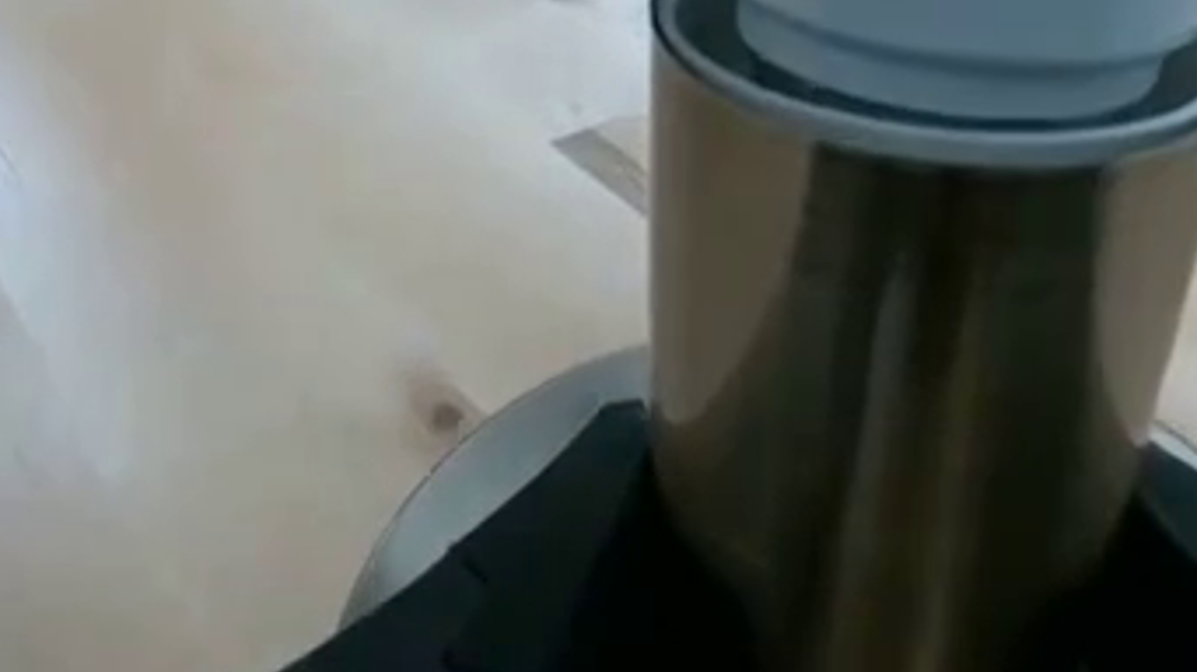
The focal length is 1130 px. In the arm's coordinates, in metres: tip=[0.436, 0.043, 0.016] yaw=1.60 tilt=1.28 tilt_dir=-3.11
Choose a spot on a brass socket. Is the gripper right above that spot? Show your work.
Brass socket: at (929, 390)
Spot straight below the gripper: (867, 661)
Error right in the picture ≈ -0.001 m
Error up in the picture ≈ -0.026 m (as if seen from straight overhead; perspective puts the point's pixel above the landing spot)
Picture right, in the arm's axes = (cos(yaw), sin(yaw)) = (cos(1.60), sin(1.60)) = (-0.029, 1.000)
Picture up, in the arm's axes = (-sin(yaw), cos(yaw)) = (-1.000, -0.029)
Move = error right × picture right + error up × picture up = -0.001 × (-0.029, 1.000) + (-0.026) × (-1.000, -0.029) = (0.026, 0.000) m
Goal = tip + move = (0.436, 0.043) + (0.026, 0.000) = (0.462, 0.043) m
Distance to move = √(0.026² + 0.000²) = 0.026 m
Lined up (within 0.02 m)? 0.026 ≥ 0.02, so no
